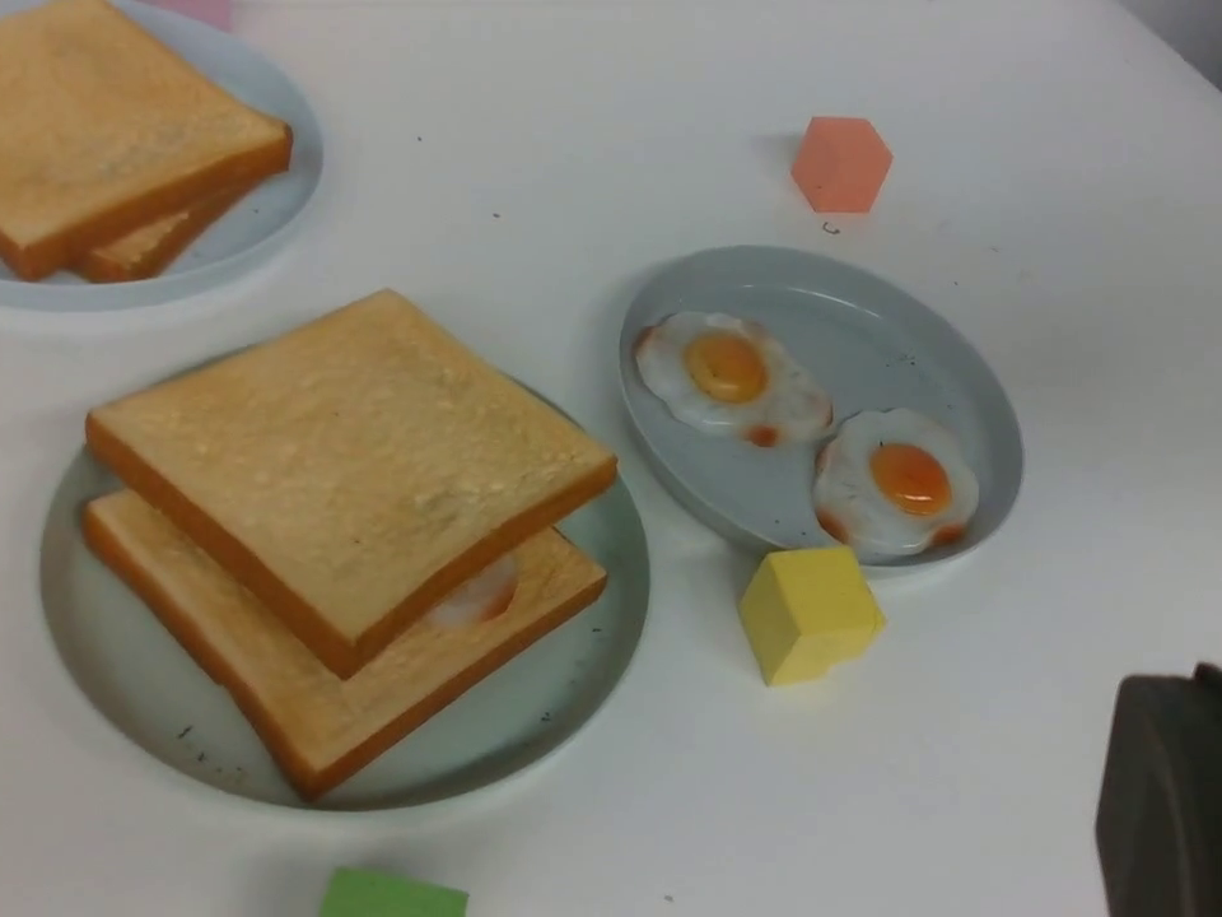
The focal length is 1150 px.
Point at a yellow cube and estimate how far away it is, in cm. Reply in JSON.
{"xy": [808, 613], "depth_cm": 39.3}
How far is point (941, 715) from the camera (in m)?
0.429
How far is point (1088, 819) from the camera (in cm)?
42.2
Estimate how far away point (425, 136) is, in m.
0.547
